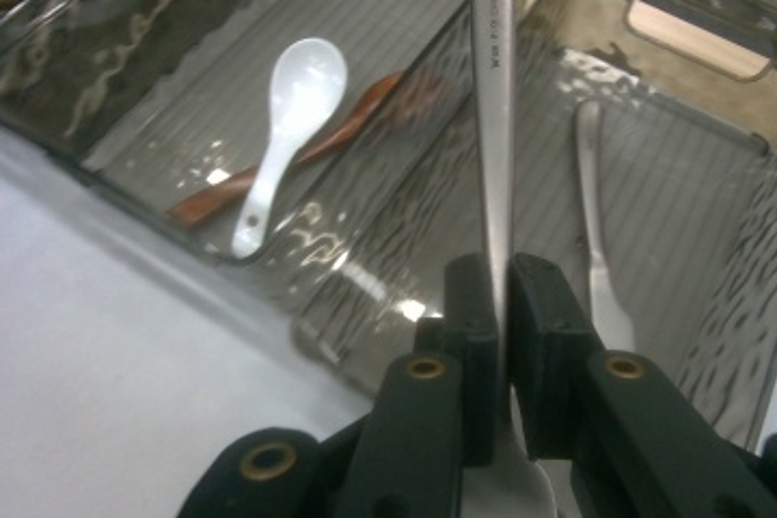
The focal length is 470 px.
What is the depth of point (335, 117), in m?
0.283
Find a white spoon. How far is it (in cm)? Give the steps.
Pixel: (309, 70)
Edge pixels: (235, 226), (327, 43)
Size in pixels = √((327 − 235)² + (226 − 43)²) = 205 px
Physical size ≈ 11.8 cm
Distance = focal length × physical size ÷ size in pixels = 470 × 11.8 ÷ 205 = 27.1 cm
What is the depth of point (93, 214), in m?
0.255
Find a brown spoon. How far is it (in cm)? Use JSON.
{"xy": [193, 210], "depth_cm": 24.6}
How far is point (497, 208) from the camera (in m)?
0.088
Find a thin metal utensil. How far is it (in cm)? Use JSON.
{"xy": [611, 320], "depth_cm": 24.5}
